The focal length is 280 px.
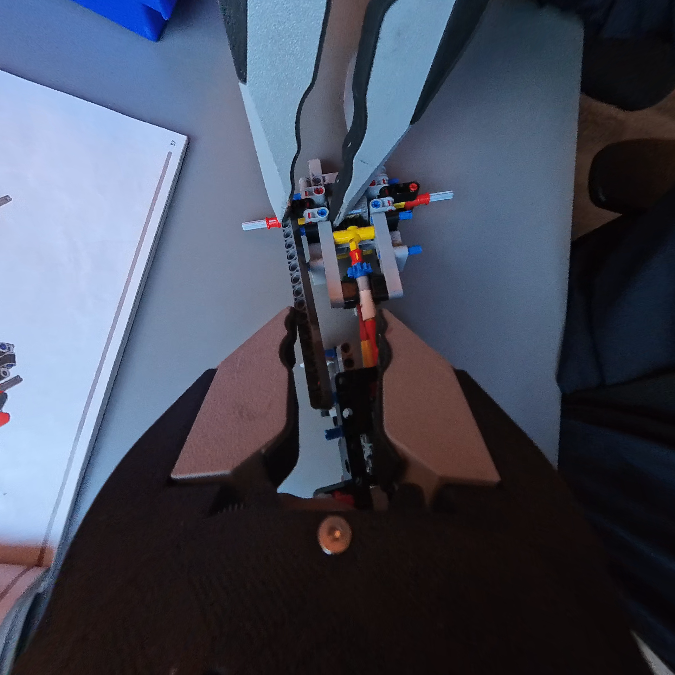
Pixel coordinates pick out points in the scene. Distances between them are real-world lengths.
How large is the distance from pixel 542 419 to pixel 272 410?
242 mm

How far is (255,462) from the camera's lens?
0.066 metres

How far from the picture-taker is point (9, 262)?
15.6 centimetres

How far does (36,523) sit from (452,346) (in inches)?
10.79

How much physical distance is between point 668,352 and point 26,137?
39.8 centimetres

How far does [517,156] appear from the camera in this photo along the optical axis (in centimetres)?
23.8

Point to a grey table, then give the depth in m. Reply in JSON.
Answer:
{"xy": [475, 182], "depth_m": 0.228}

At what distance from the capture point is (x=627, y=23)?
9.38 inches

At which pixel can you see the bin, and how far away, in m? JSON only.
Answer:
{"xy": [139, 18], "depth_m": 0.167}

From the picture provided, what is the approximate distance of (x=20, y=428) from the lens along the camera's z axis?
0.501 feet

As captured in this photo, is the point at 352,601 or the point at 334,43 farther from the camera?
the point at 334,43

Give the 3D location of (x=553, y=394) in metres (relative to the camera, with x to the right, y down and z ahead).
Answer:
(0.178, 0.047, 0.233)

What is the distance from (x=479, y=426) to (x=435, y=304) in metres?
0.153

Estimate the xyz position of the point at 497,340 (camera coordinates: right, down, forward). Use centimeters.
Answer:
(12.7, 0.2, 22.5)

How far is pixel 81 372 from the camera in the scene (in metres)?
0.160

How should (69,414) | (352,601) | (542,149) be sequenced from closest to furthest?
1. (352,601)
2. (69,414)
3. (542,149)

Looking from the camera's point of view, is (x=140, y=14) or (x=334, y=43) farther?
(x=334, y=43)

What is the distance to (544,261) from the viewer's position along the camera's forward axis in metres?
0.238

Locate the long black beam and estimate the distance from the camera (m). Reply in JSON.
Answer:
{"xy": [306, 339], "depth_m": 0.134}

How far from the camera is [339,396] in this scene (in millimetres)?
141
